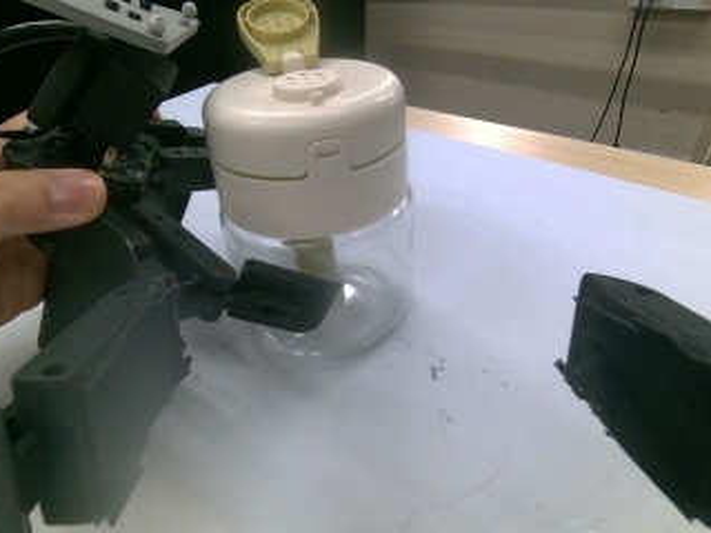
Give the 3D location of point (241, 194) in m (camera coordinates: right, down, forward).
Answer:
(-0.043, -0.027, 0.179)

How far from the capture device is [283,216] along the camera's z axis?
0.585 feet

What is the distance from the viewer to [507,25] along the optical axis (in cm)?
134.5

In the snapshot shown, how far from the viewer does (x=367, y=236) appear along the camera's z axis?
0.19m

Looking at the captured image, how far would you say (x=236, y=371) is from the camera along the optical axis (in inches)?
8.69

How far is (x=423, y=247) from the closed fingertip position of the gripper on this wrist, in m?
0.18

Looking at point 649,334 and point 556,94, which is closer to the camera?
point 649,334

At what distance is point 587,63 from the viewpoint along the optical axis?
128.8 centimetres

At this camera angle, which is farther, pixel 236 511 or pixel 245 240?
pixel 245 240

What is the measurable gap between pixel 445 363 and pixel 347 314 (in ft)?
0.16

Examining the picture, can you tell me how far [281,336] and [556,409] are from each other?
0.404ft

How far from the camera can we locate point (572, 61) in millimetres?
1303

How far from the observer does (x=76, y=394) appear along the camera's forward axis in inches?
2.40

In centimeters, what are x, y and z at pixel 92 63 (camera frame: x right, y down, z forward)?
(-8.7, -6.7, 15.5)

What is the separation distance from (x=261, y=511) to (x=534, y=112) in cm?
148.0

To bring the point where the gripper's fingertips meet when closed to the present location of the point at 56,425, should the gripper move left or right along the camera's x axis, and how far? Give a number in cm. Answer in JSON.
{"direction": "left", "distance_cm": 4.2}

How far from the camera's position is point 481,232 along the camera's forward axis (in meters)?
0.30

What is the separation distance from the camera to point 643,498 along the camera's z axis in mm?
167

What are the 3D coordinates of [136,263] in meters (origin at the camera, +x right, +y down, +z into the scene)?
(-0.068, -0.001, 0.147)

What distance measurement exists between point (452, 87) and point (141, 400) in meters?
1.60

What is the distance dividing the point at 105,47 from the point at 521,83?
1.45m

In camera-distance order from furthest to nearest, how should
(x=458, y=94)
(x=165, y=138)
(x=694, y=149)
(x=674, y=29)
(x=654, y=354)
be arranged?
(x=458, y=94) > (x=694, y=149) > (x=674, y=29) > (x=165, y=138) > (x=654, y=354)

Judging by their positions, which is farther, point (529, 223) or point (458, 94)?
point (458, 94)

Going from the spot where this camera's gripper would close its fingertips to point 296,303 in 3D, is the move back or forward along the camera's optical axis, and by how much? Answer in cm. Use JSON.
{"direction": "forward", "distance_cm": 6.4}

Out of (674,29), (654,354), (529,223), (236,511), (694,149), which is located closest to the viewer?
(654,354)

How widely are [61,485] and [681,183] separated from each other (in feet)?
1.42

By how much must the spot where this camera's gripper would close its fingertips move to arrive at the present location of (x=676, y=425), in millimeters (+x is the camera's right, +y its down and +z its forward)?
(44, 17, -39)
